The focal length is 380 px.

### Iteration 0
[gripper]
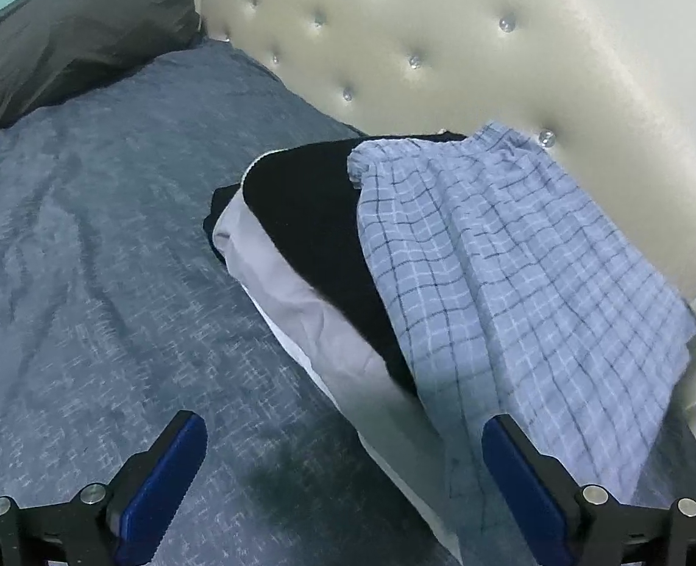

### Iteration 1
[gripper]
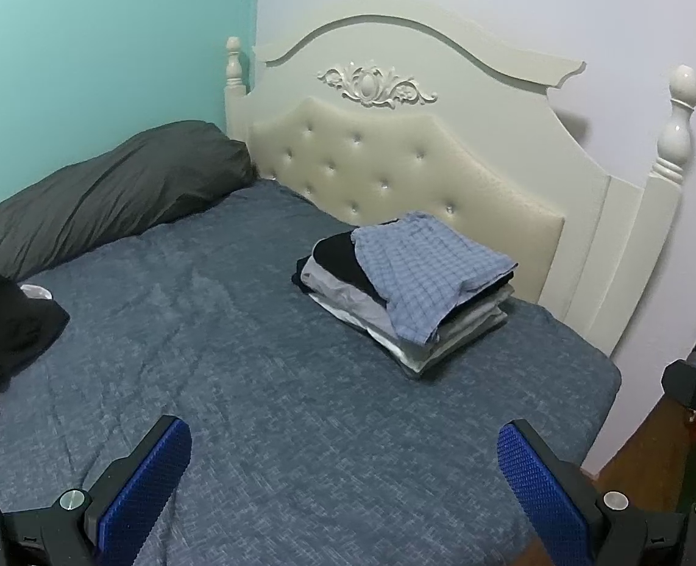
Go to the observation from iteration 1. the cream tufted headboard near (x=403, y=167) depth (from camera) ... 0.843 m
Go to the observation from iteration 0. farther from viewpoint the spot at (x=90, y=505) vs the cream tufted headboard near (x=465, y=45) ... the cream tufted headboard near (x=465, y=45)
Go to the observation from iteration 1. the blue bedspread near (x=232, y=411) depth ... 0.528 m
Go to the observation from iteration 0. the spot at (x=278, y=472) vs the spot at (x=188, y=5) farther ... the spot at (x=188, y=5)
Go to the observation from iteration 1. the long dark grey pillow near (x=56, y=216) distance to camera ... 0.804 m
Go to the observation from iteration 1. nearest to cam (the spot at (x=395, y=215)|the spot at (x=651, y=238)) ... the spot at (x=651, y=238)
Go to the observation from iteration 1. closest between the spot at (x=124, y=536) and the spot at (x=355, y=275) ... the spot at (x=124, y=536)
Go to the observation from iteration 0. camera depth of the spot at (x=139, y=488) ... 0.063 m
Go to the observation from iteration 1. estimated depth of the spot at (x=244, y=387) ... 0.568 m
